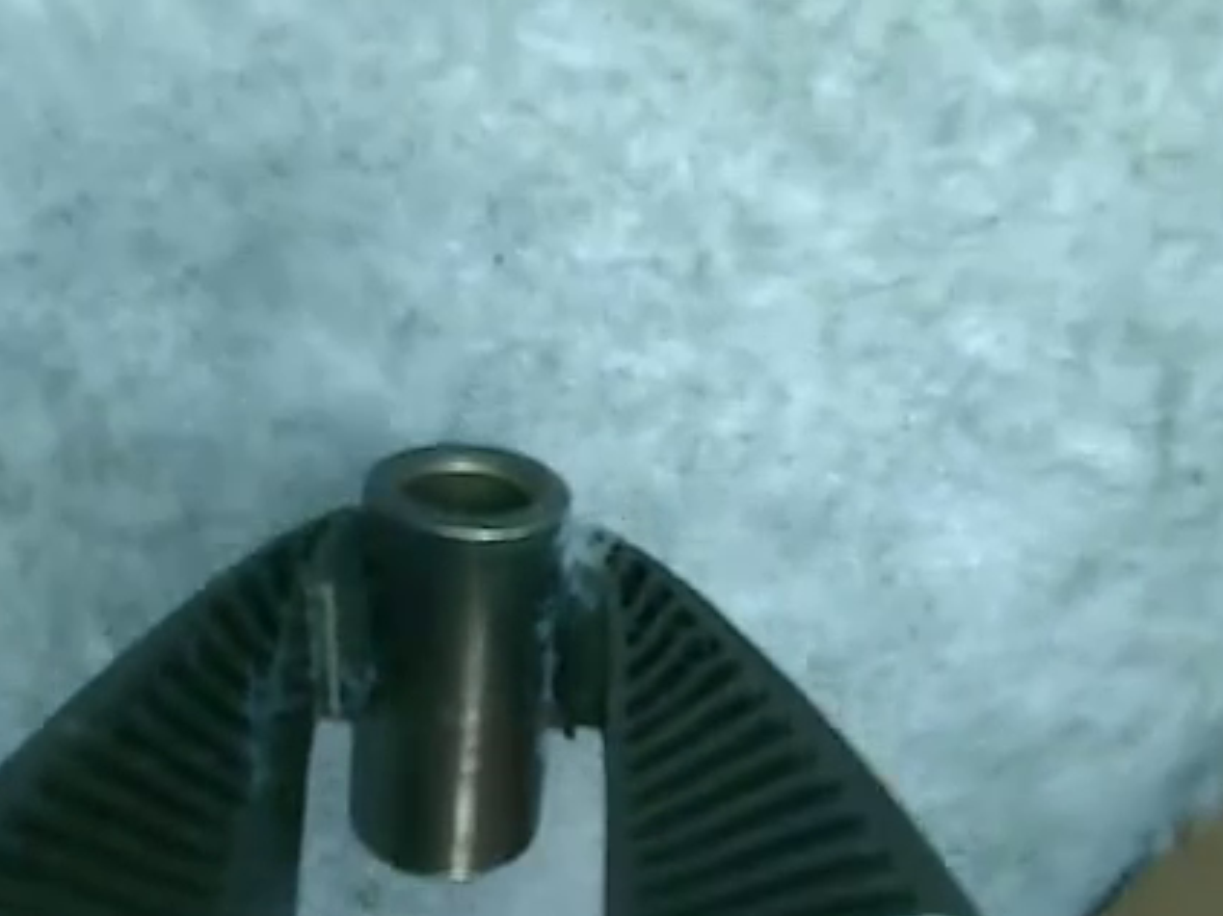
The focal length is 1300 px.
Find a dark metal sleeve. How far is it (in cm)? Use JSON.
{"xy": [461, 521], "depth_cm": 11.2}
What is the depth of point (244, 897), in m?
0.083
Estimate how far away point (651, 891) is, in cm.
8.3
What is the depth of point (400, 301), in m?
0.127
